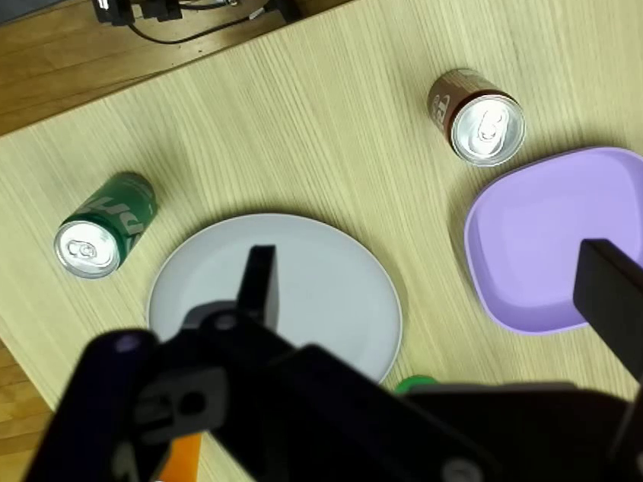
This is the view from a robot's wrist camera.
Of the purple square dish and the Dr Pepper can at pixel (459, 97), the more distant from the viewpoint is the purple square dish.
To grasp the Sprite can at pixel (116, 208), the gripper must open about six centimetres.
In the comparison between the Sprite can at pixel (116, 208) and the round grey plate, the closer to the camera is the Sprite can.
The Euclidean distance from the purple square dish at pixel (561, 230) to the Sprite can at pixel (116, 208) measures forty-two centimetres.
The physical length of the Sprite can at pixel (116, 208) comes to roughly eleven centimetres.
